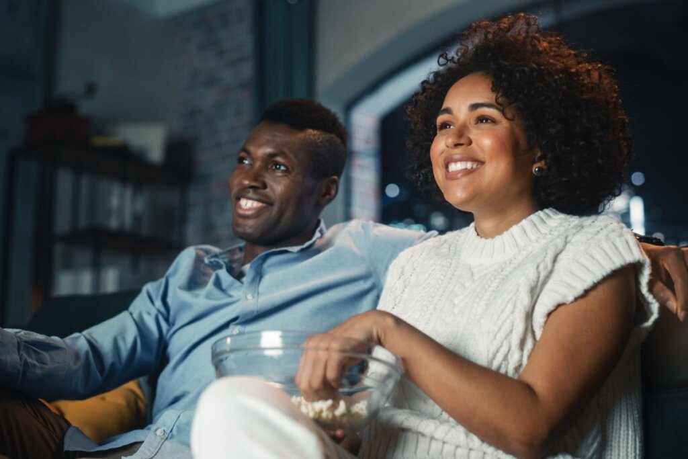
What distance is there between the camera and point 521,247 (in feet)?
4.41

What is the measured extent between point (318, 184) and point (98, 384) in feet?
2.60

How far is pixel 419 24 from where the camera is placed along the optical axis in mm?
3910

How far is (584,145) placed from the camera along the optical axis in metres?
1.38

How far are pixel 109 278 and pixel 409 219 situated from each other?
1.71 metres

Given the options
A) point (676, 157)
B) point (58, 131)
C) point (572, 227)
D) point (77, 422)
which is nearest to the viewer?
point (572, 227)

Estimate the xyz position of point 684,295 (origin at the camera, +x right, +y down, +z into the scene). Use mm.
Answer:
(558, 108, 1264)

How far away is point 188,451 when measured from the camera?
163 centimetres

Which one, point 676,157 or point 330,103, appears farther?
point 330,103

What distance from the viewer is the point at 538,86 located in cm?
137

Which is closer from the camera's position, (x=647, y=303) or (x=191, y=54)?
(x=647, y=303)

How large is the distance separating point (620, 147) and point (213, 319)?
1.02 m

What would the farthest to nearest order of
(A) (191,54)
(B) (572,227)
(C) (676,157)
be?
1. (A) (191,54)
2. (C) (676,157)
3. (B) (572,227)

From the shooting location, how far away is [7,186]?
4.45 m

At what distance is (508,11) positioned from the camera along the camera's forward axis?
3.87m

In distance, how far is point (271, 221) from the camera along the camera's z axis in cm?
204

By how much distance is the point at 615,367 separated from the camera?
121 centimetres

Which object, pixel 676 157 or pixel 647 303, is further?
pixel 676 157

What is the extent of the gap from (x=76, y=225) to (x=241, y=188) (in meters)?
2.91

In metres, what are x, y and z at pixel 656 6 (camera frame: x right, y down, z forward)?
(1.54, -1.10, 3.79)

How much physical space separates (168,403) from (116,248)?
3.07 m

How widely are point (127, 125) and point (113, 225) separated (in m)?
0.64

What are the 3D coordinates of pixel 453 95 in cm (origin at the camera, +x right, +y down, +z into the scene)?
(21, -25, 146)
